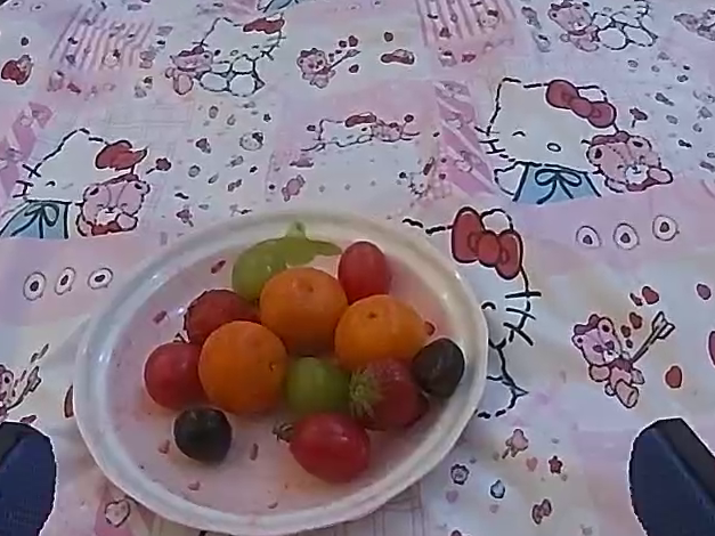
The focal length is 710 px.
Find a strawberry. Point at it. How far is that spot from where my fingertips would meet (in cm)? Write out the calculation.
Where the fingertips would meet: pixel (347, 421), depth ≈ 12.9 cm
Strawberry: pixel (384, 397), depth ≈ 28.8 cm
Ahead = object depth - fingertip depth = 28.8 - 12.9 = 15.9 cm
Right of the fingertips ≈ 1.7 cm
Down from the fingertips ≈ 3.5 cm
Distance = √(ahead² + right² + down²) = √(15.9² + 1.7² + 3.5²) = 16.4 cm
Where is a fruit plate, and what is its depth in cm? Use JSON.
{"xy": [252, 495], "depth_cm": 28.9}
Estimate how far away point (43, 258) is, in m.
0.403
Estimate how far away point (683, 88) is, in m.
0.454
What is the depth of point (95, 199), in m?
0.428
